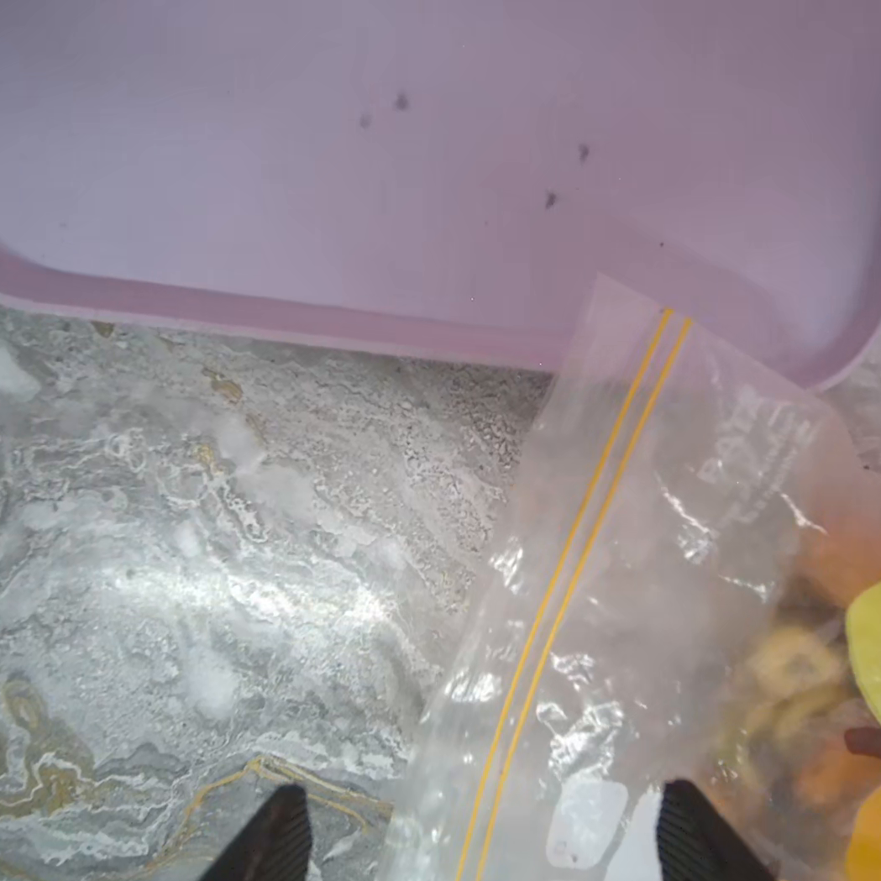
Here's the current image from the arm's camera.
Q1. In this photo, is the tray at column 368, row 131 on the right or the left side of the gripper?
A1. left

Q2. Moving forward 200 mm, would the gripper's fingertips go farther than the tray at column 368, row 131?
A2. yes

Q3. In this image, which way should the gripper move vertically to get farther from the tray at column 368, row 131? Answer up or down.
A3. down

